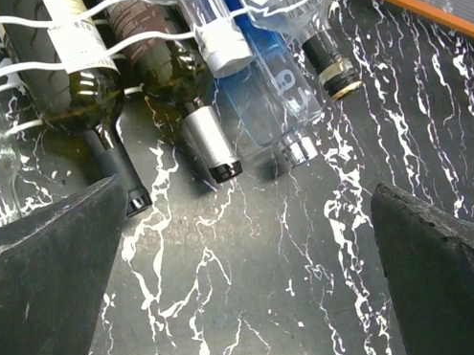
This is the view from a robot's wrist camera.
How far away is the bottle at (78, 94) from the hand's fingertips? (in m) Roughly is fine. Approx. 0.23 m.
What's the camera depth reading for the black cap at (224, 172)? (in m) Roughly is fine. Approx. 0.37 m.
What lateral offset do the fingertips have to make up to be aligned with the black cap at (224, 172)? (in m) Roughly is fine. Left: 0.02 m.
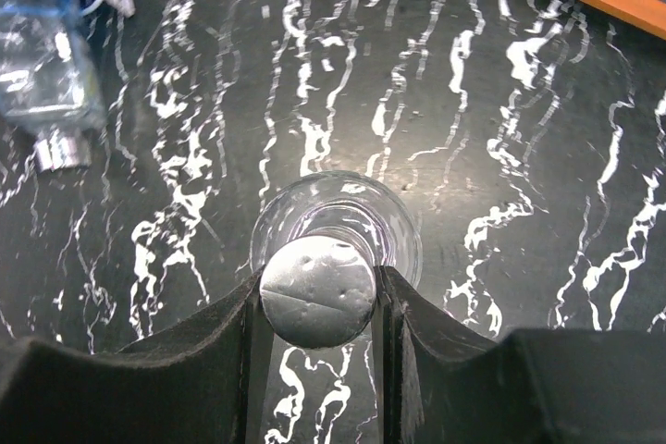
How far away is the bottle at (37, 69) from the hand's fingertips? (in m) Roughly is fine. Approx. 0.28 m.
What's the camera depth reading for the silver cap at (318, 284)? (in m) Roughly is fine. Approx. 0.12 m.
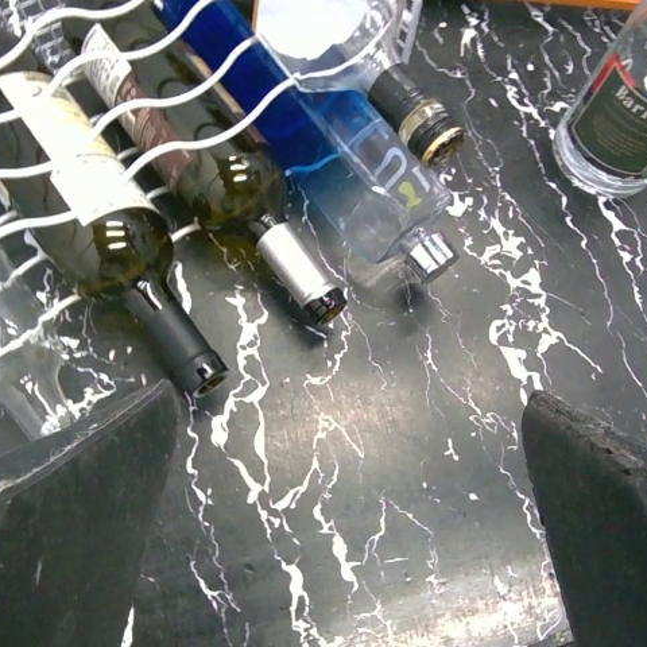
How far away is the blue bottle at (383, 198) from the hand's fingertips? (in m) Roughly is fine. Approx. 0.26 m.
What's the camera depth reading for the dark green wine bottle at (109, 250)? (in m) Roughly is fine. Approx. 0.36 m.
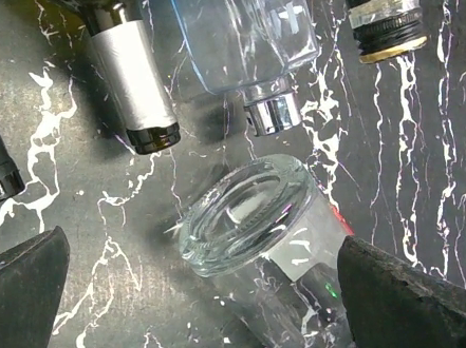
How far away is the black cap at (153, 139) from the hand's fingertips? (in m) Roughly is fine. Approx. 0.11 m.
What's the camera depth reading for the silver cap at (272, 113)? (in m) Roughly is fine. Approx. 0.28 m.
